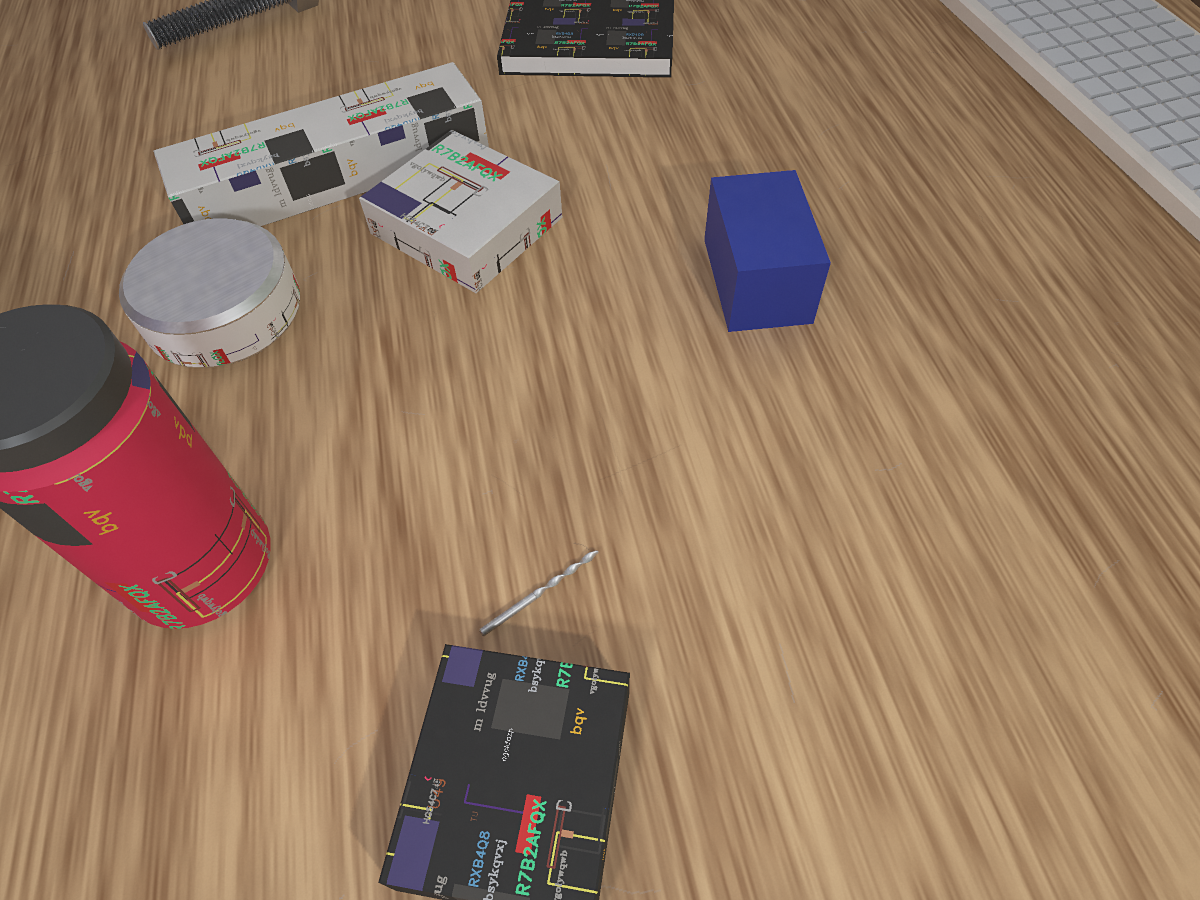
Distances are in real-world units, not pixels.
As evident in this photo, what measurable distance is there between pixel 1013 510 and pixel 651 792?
210 millimetres

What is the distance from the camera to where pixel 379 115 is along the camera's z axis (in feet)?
1.62

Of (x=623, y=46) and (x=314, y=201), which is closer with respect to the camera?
(x=314, y=201)

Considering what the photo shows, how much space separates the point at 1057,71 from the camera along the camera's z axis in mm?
544

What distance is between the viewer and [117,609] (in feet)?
1.18

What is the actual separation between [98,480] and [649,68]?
46.0cm

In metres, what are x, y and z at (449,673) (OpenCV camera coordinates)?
(-0.057, 0.085, 0.312)

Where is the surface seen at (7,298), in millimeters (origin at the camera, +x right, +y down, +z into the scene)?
(-340, -87, 468)

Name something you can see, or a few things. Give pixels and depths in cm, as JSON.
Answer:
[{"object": "jar", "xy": [119, 472], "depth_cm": 26.7}]

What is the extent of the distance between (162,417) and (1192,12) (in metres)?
0.74

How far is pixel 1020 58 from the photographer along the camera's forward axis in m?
0.56

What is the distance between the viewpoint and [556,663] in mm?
313

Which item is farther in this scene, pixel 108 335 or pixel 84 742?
pixel 84 742

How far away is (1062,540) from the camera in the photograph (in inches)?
14.47

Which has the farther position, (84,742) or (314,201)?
(314,201)

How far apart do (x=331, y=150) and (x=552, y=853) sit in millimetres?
400

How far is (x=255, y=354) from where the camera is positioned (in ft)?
1.43

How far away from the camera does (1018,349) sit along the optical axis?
0.43 metres
